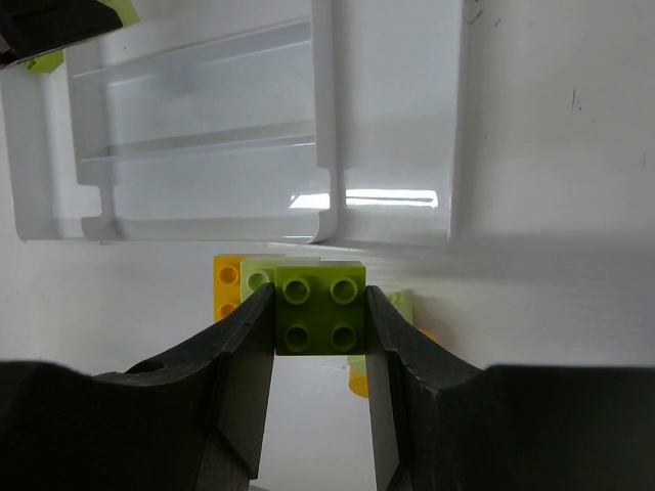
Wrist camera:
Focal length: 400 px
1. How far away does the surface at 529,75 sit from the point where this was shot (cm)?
The surface at 529,75 has a depth from the camera of 26.0 centimetres.
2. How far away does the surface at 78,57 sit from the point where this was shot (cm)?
The surface at 78,57 has a depth from the camera of 38.8 centimetres.
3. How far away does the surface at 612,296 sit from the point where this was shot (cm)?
The surface at 612,296 has a depth from the camera of 25.5 centimetres.
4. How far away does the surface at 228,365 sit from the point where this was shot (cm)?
The surface at 228,365 has a depth from the camera of 8.0 centimetres.
